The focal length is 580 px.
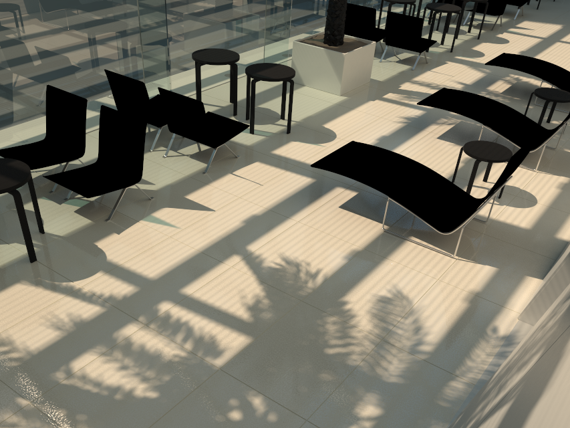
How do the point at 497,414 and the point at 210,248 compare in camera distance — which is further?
the point at 210,248

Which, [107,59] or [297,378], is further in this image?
[107,59]

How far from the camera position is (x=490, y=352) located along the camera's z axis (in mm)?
4768

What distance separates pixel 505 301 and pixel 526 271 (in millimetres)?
621

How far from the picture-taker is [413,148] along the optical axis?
837cm

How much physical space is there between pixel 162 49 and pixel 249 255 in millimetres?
3803

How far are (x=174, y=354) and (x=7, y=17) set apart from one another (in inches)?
177

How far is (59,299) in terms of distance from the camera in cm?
501

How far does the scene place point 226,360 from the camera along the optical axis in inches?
176

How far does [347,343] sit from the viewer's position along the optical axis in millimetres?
4750

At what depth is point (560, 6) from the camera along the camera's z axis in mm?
17340

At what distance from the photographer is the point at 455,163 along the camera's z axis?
801 centimetres

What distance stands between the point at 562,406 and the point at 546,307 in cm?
429

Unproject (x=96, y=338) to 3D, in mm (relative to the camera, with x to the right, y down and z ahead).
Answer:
(-1535, 995, 4603)

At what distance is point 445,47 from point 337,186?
23.1 feet

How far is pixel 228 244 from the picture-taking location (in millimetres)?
5953

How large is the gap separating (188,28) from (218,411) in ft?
21.8

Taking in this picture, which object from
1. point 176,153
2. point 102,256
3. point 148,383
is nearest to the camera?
point 148,383

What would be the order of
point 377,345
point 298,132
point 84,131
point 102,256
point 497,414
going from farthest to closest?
point 298,132 > point 84,131 > point 102,256 > point 377,345 > point 497,414

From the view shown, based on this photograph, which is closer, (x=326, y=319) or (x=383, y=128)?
(x=326, y=319)

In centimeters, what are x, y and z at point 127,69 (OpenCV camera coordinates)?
(-217, -194, 840)

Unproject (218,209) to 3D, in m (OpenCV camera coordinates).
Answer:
(-0.73, -0.04, 6.56)

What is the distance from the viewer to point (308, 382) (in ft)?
14.2
